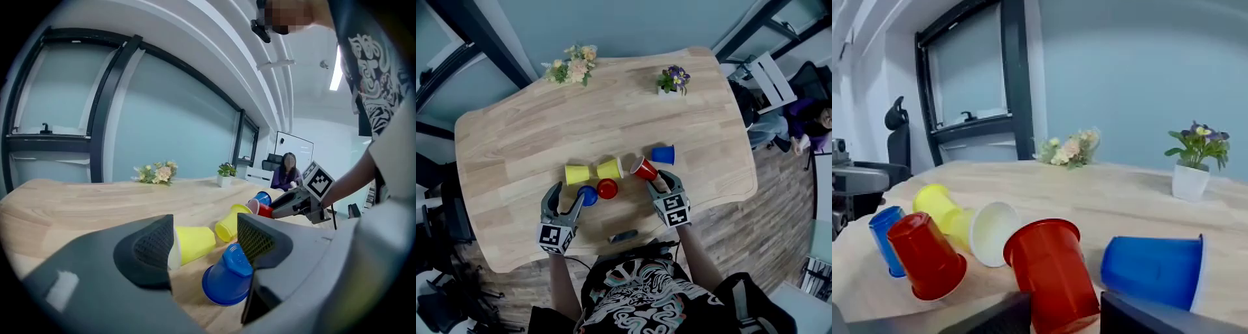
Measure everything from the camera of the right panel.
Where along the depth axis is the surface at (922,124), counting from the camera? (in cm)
129.7cm

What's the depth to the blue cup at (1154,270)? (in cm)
8.5cm

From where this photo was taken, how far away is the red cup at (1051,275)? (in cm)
9.1cm

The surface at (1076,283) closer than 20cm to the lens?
Yes

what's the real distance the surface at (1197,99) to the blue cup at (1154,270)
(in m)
0.909m

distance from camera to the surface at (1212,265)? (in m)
0.110m

